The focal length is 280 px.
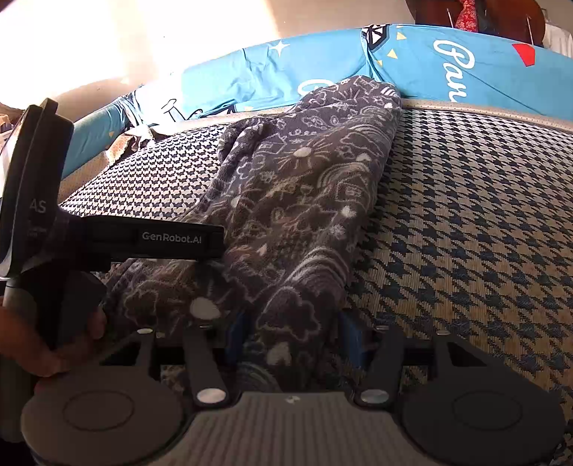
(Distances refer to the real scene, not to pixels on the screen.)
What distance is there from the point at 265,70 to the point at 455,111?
391mm

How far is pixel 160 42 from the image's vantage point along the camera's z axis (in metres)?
0.753

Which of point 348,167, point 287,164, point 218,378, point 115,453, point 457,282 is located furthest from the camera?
point 287,164

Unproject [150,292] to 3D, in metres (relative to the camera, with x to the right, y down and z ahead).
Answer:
(-0.092, 0.039, 0.168)

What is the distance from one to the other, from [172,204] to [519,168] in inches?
17.50

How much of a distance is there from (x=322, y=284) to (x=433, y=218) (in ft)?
0.421

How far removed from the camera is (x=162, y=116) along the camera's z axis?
666 mm

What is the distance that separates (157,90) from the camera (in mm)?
637

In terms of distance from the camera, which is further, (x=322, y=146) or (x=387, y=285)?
(x=322, y=146)

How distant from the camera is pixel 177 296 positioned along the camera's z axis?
0.531ft

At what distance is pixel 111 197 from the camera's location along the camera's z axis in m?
0.425

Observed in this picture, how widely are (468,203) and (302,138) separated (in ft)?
0.620

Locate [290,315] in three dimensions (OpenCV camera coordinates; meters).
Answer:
(0.002, 0.043, 0.141)

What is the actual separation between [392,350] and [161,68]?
1.087 m

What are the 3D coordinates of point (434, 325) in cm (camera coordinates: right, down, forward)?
(8.6, 5.2, 13.8)

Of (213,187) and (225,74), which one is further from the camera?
(225,74)

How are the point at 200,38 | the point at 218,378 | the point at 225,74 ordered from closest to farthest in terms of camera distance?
1. the point at 218,378
2. the point at 225,74
3. the point at 200,38

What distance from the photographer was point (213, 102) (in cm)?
59.2

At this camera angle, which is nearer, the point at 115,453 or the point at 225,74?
the point at 115,453

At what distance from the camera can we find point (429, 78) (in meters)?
0.410

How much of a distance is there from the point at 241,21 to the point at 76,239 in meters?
1.129

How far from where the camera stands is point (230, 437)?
4.2 cm

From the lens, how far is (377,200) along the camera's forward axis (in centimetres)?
24.9
